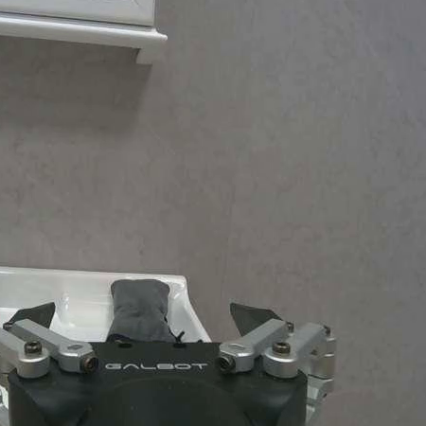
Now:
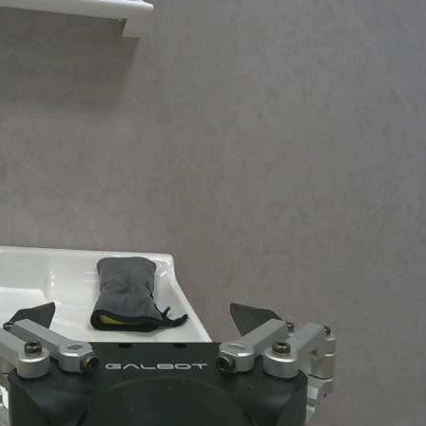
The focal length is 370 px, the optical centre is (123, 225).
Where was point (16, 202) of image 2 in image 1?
[31, 224]
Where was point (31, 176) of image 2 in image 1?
[46, 199]
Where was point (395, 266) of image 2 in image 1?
[411, 287]
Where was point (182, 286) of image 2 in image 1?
[195, 309]
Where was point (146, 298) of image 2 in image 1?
[160, 322]
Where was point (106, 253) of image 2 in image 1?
[120, 275]
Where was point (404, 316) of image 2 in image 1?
[422, 338]
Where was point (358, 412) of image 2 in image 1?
out of view
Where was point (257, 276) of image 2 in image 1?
[271, 298]
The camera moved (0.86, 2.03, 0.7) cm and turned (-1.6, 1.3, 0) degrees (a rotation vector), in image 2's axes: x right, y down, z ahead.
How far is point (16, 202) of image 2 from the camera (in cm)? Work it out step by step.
Same point in image 1: (31, 224)
Lens distortion: small
With the camera's turn undone = (31, 224) rotated by (1.6, -1.3, 0) degrees = (22, 214)
Disparity in y = 214 - 202 = 12 px
Pixels from centre = 214 - 225 = -11 px
Depth = (focal length * move down - pixels from centre * move ahead) / disparity = (370 * 2.03 - (-11) * 0.7) / 12 = (751.1 - (-7.7)) / 12 = 758.8 / 12 = 63.2 cm
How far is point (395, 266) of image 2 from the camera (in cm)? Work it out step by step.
Same point in image 1: (411, 287)
Lens distortion: too large to triangulate
Depth by eye ≈ 72.5 cm
